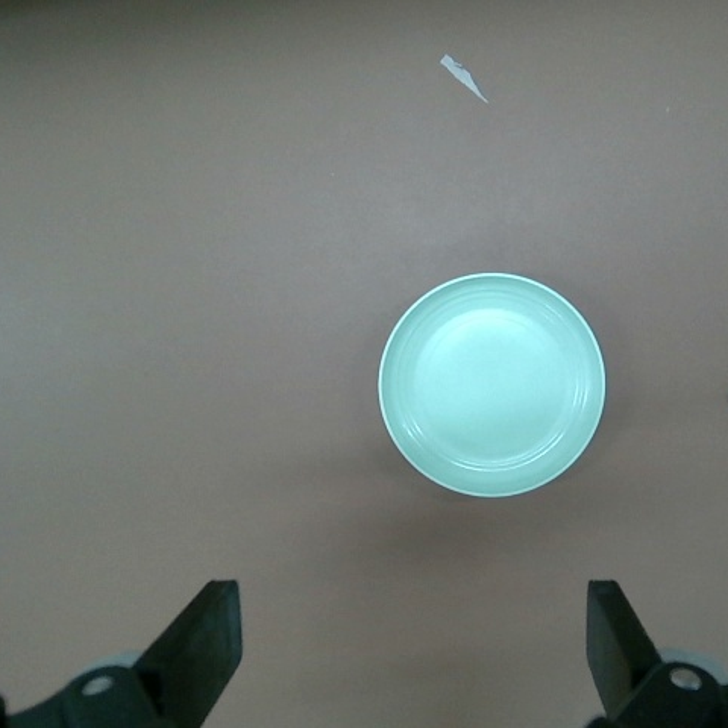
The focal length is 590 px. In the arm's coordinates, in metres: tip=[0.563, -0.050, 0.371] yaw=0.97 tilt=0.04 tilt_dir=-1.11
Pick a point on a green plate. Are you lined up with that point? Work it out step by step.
Green plate: pixel (492, 382)
Going straight down, the gripper lands at: (449, 388)
Error right in the picture ≈ 0.038 m
Error up in the picture ≈ 0.003 m
Picture right, in the arm's axes = (cos(yaw), sin(yaw)) = (cos(0.97), sin(0.97)) = (0.565, 0.825)
Picture up, in the arm's axes = (-sin(yaw), cos(yaw)) = (-0.825, 0.565)
Move = error right * picture right + error up * picture up = 0.038 * (0.565, 0.825) + 0.003 * (-0.825, 0.565) = (0.019, 0.033) m
New position = tip + move = (0.563, -0.050) + (0.019, 0.033) = (0.582, -0.017) m
Distance to move = sqrt(0.019^2 + 0.033^2) = 0.038 m
Lined up (within 0.02 m)? 0.038 >= 0.02, so no
